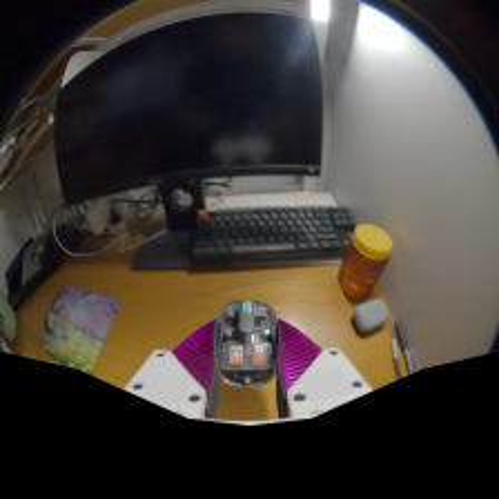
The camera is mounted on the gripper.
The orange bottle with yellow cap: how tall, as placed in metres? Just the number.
0.116
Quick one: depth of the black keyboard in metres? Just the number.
0.383
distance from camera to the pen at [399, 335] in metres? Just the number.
0.235
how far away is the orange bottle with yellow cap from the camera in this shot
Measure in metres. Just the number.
0.262
